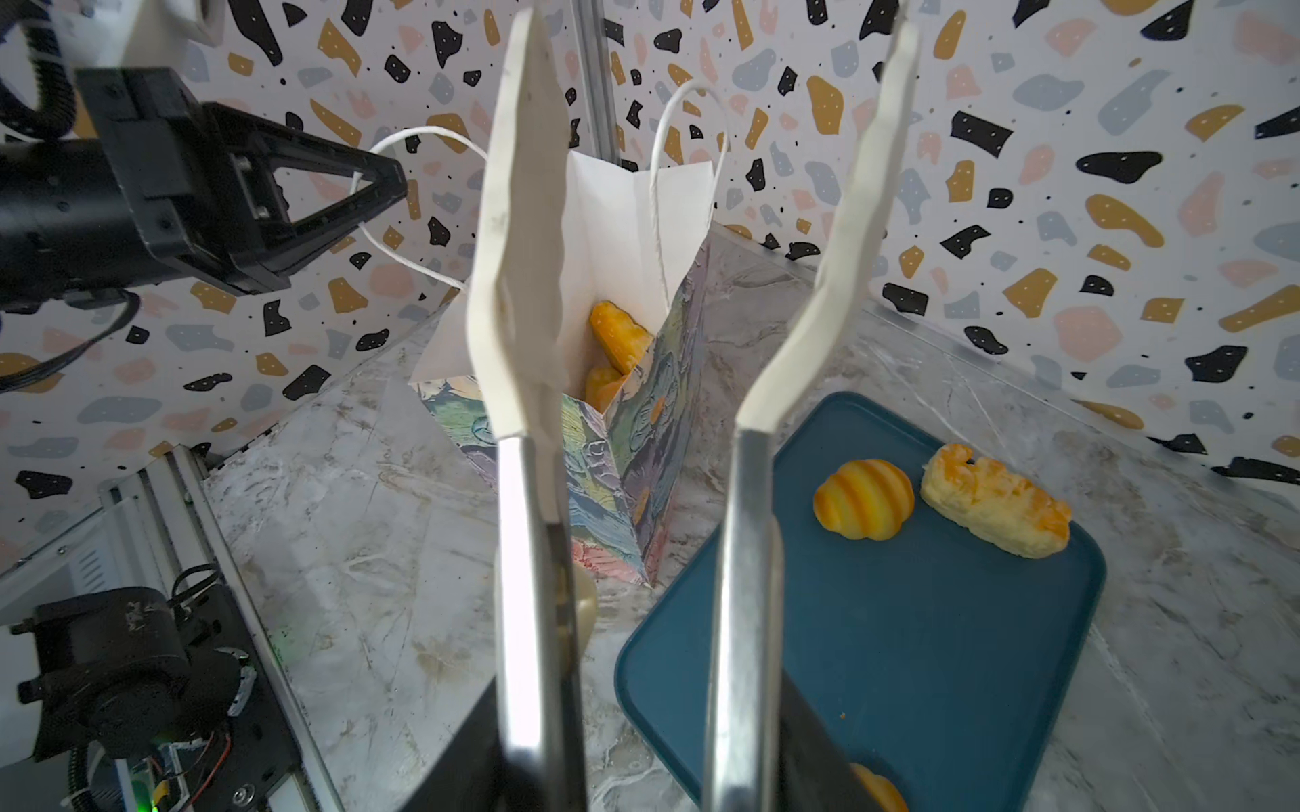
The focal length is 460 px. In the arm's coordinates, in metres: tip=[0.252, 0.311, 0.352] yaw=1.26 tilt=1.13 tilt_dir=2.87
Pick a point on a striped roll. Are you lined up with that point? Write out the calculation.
Striped roll: pixel (864, 500)
Where the gripper would land if lowered vertically: (678, 752)
Error right in the image: about 0.175 m
Error up in the image: about 0.169 m
Image right, in the arm's axes = (cos(yaw), sin(yaw)) = (cos(1.26), sin(1.26)) = (0.306, 0.952)
Image up, in the arm's axes = (-sin(yaw), cos(yaw)) = (-0.952, 0.306)
Move = error right * image right + error up * image up = 0.175 * (0.306, 0.952) + 0.169 * (-0.952, 0.306) = (-0.107, 0.218) m
New position = tip + move = (0.252, 0.311) + (-0.107, 0.218) = (0.145, 0.529) m
Length of the move = sqrt((-0.107)^2 + 0.218^2) = 0.243 m
Lined up (within 0.02 m)? 0.243 >= 0.02, so no
